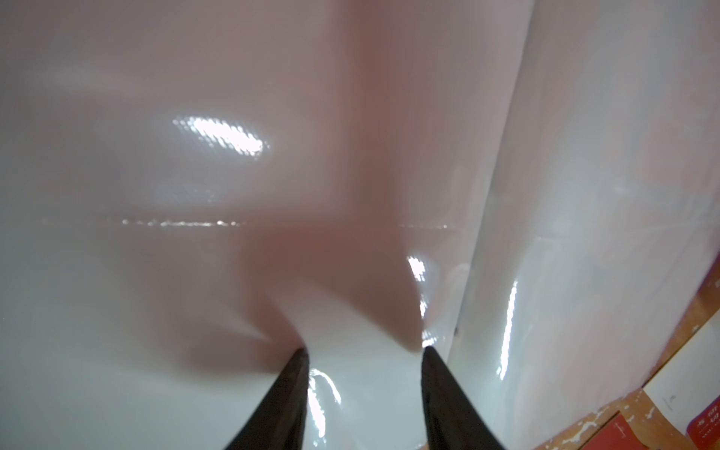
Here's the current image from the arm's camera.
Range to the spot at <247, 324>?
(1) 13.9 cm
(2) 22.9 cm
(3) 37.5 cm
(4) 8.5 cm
(4) 8.5 cm
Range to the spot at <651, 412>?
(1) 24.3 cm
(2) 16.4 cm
(1) 24.3 cm
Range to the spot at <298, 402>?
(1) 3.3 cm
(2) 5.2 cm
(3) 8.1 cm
(3) 8.1 cm
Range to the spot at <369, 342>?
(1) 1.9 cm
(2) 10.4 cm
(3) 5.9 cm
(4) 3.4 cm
(2) 10.4 cm
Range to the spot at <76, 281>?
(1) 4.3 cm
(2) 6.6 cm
(2) 6.6 cm
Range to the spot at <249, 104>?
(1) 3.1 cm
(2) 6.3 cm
(2) 6.3 cm
